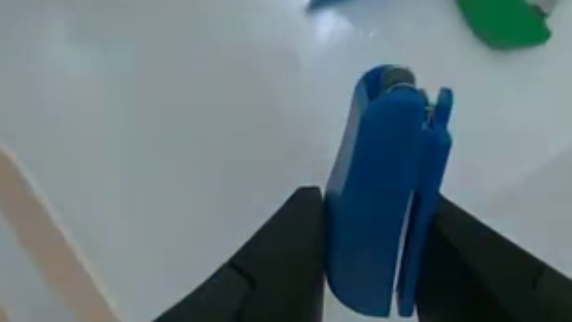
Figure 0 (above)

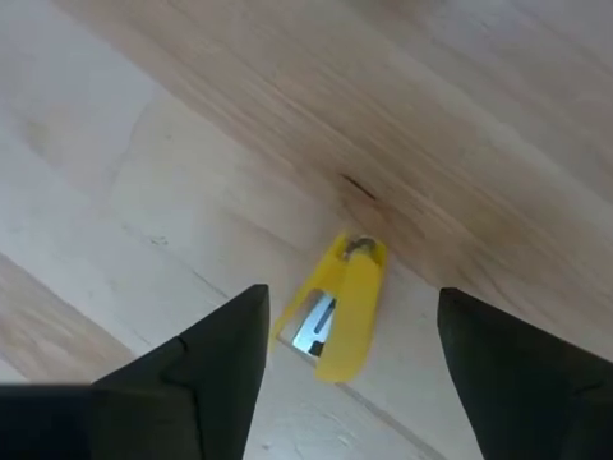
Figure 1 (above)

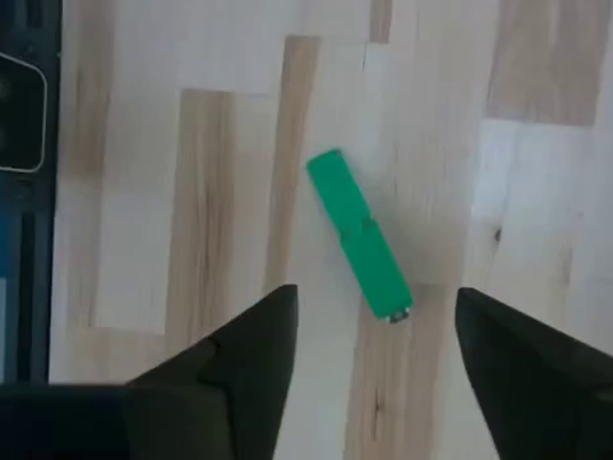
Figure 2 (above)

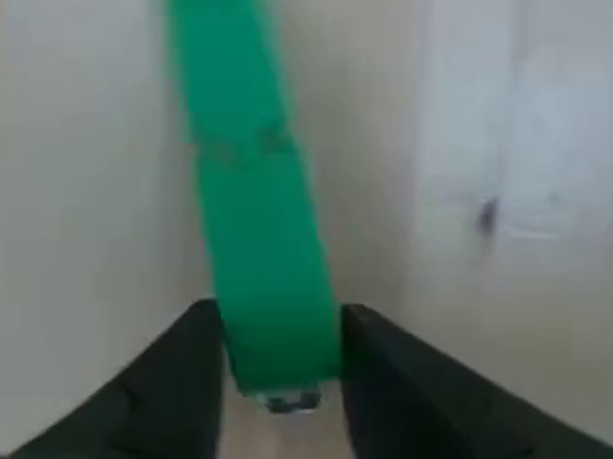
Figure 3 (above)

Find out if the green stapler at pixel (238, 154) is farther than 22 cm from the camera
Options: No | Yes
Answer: No
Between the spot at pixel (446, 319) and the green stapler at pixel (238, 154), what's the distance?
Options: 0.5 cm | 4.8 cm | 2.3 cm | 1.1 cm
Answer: 4.8 cm
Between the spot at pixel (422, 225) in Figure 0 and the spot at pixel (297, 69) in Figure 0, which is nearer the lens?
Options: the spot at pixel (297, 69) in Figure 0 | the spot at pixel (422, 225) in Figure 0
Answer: the spot at pixel (422, 225) in Figure 0
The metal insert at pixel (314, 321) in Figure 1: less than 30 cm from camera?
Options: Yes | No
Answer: Yes
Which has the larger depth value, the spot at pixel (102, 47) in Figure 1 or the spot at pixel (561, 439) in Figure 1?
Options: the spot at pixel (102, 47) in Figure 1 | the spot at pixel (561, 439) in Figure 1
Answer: the spot at pixel (102, 47) in Figure 1
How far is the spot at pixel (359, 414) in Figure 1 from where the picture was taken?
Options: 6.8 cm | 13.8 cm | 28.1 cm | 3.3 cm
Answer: 13.8 cm
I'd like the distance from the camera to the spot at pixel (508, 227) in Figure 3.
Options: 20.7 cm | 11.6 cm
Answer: 11.6 cm
